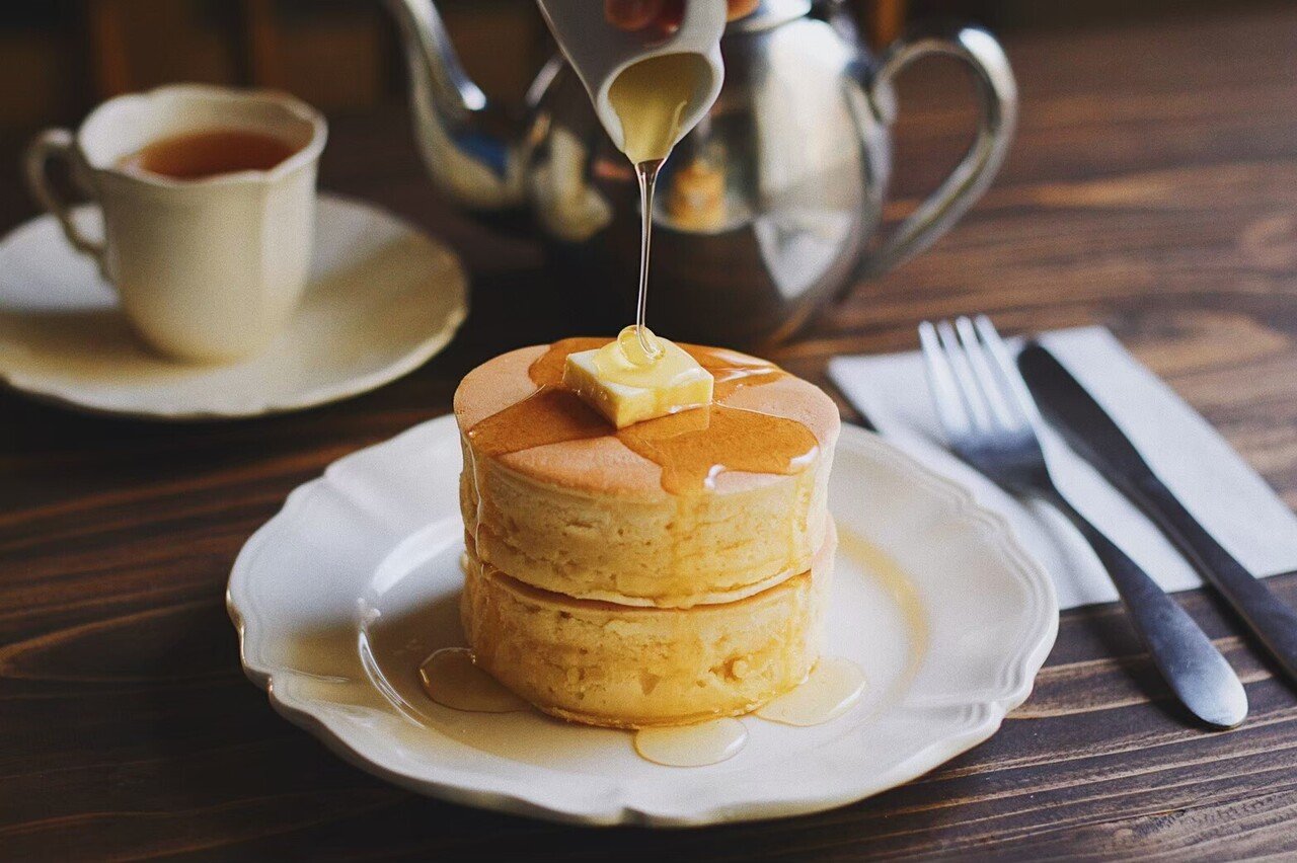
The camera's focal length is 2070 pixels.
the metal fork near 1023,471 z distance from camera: 67.7 centimeters.
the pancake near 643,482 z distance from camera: 53.4 centimeters.
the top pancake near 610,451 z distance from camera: 54.5 centimeters.
